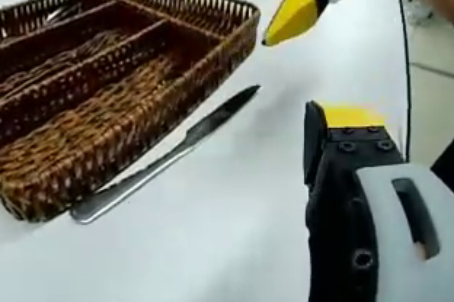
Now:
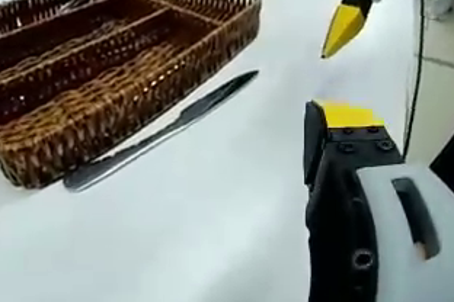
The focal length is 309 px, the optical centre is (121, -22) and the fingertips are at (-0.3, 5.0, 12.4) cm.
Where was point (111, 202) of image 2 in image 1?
[117, 227]
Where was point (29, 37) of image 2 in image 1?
[18, 50]
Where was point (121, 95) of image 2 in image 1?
[130, 120]
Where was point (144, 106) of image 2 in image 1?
[151, 129]
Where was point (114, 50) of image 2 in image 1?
[111, 65]
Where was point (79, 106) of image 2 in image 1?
[77, 128]
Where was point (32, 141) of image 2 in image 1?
[39, 177]
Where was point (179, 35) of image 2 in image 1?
[176, 48]
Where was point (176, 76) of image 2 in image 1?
[182, 95]
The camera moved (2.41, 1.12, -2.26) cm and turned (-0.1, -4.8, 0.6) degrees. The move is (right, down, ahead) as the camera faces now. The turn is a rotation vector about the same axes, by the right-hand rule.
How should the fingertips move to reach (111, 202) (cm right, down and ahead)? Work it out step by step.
Same point in image 1: (117, 227)
Lens distortion: too large to triangulate
Estimated depth ≈ 17.8 cm
Right of the camera ≈ -0.7 cm
Down from the camera ≈ 16.0 cm
From the fingertips = (right, down, depth) - fingertips = (-0.7, 16.0, 17.8) - (-0.3, 5.0, 12.4) = (-0.4, 11.0, 5.4) cm
Between the fingers? no
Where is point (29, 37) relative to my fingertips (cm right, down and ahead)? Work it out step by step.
Same point in image 1: (18, 50)
Lens distortion: too large to triangulate
Estimated depth ≈ 35.2 cm
Right of the camera ≈ -10.9 cm
Down from the camera ≈ 6.9 cm
From the fingertips = (right, down, depth) - fingertips = (-10.9, 6.9, 35.2) - (-0.3, 5.0, 12.4) = (-10.6, 1.9, 22.8) cm
Between the fingers? no
